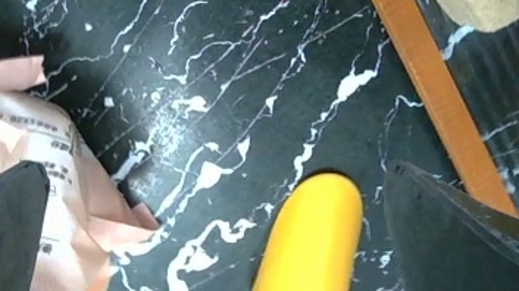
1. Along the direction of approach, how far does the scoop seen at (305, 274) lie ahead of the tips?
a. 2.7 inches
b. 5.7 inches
a. 2.7 inches
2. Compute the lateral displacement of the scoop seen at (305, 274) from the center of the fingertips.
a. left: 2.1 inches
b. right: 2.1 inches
b. right: 2.1 inches
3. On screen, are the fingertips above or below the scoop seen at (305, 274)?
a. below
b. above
b. above
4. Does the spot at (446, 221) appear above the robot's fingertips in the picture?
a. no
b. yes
a. no
